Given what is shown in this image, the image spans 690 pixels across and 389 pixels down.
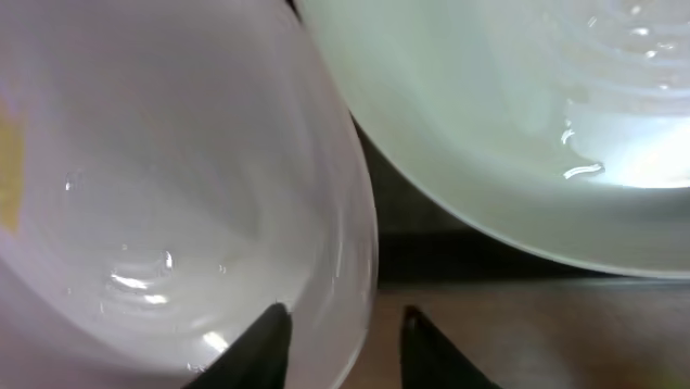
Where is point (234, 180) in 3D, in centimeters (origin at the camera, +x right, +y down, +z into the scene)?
(-3.7, -0.5, 11.9)

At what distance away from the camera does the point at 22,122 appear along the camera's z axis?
0.124 m

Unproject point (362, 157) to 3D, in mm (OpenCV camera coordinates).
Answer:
(5, -11, 107)

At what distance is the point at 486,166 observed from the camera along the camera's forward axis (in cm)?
10.4

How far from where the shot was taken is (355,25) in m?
0.091

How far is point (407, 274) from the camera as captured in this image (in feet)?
0.434

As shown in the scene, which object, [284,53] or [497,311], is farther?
[497,311]

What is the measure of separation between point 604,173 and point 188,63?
0.128 m

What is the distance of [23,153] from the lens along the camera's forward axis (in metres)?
0.128

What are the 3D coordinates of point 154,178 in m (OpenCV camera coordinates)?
(-0.068, -0.006, 0.125)

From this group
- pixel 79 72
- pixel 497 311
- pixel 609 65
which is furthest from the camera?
pixel 497 311

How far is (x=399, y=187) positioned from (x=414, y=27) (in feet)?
0.159

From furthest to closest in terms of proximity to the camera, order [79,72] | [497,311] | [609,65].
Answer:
[497,311] > [79,72] > [609,65]

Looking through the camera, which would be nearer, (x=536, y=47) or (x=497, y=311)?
(x=536, y=47)

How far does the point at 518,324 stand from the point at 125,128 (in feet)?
0.530

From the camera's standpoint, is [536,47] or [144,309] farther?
[144,309]

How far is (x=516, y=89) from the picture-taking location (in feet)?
0.317

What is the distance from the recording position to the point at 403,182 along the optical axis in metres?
0.116

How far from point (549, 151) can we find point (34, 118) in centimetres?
17.1

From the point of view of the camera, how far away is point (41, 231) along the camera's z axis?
0.136 metres

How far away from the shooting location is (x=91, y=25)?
10.7 cm

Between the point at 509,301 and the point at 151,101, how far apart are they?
0.145m
